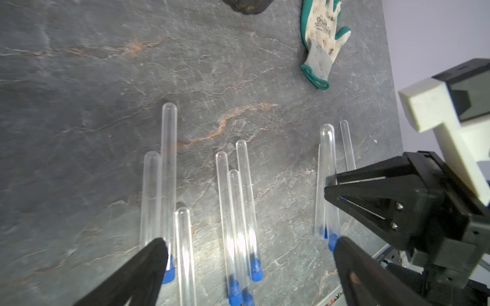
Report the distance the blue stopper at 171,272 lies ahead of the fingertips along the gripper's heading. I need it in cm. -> 3.1 cm.
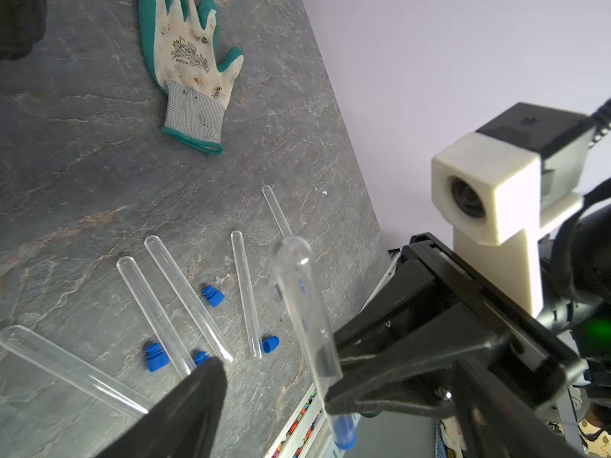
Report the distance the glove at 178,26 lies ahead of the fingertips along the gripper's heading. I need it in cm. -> 31.3 cm.
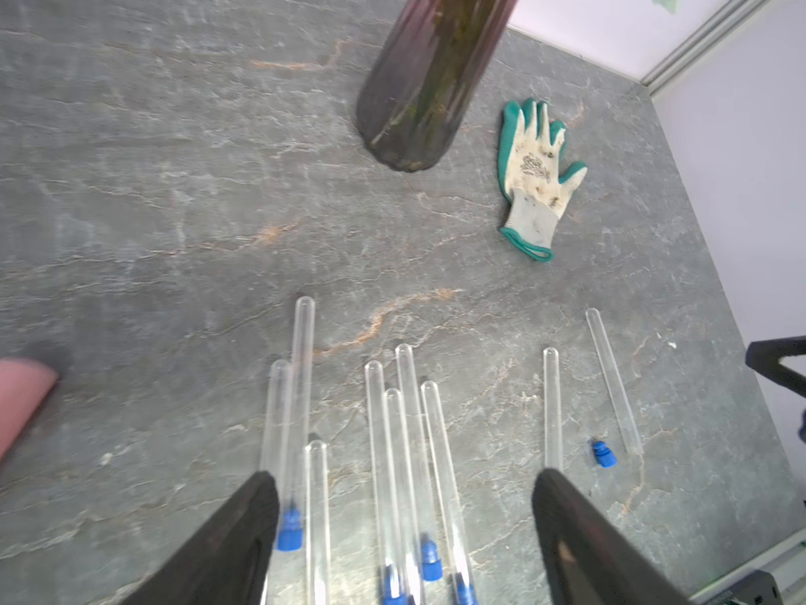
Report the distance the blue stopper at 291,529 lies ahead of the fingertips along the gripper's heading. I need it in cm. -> 7.0 cm.
